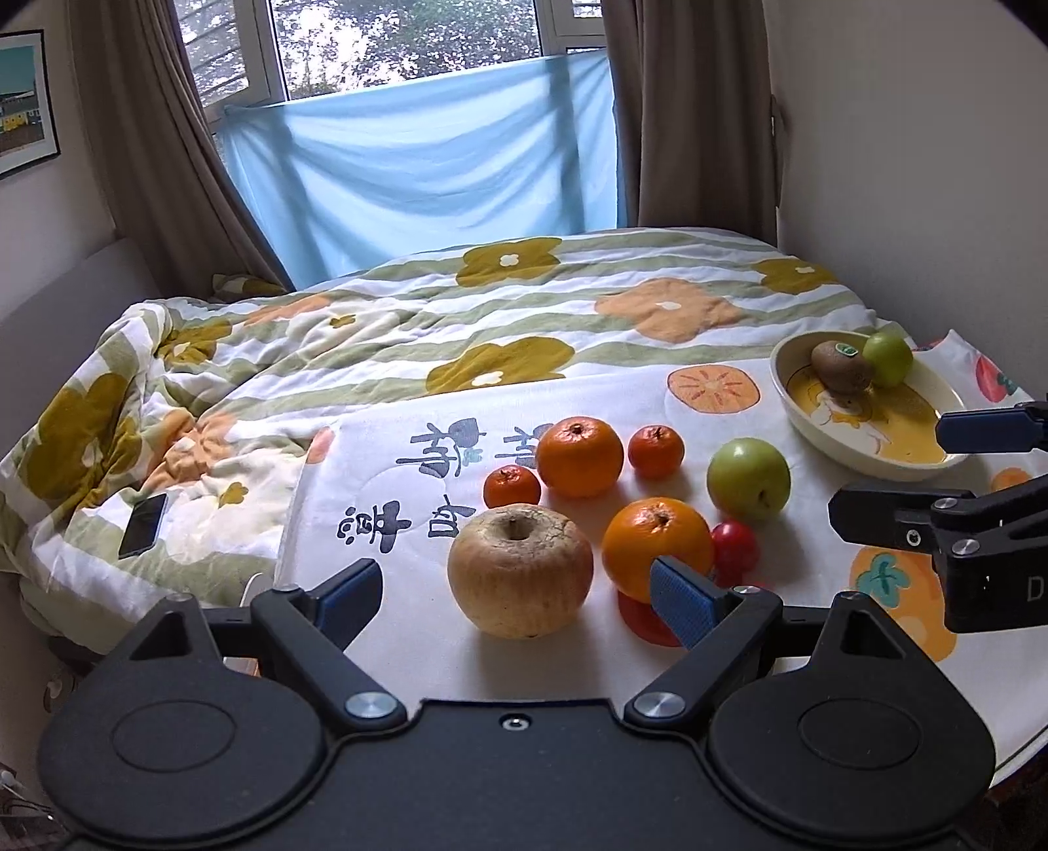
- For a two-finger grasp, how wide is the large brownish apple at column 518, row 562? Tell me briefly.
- Somewhere near 71 millimetres.
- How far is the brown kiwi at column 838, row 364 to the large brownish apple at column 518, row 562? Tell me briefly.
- The distance is about 329 millimetres.
